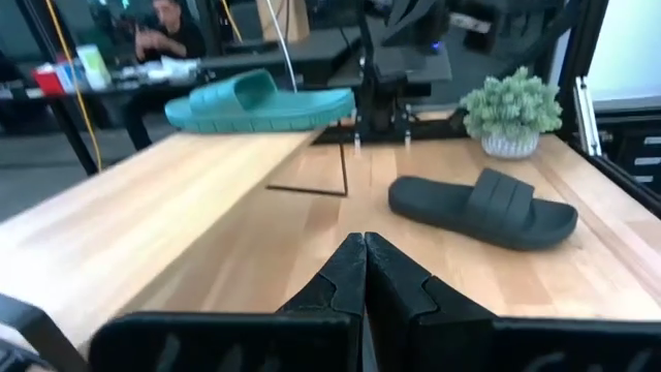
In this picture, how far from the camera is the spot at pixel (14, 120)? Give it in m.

3.702m

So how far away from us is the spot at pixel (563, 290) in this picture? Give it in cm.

34.7cm

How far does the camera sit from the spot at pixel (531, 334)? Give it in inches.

1.3in

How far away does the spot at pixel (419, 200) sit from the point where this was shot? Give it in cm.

46.6cm

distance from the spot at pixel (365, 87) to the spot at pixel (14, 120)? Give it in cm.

475.4cm

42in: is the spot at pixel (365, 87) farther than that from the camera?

no

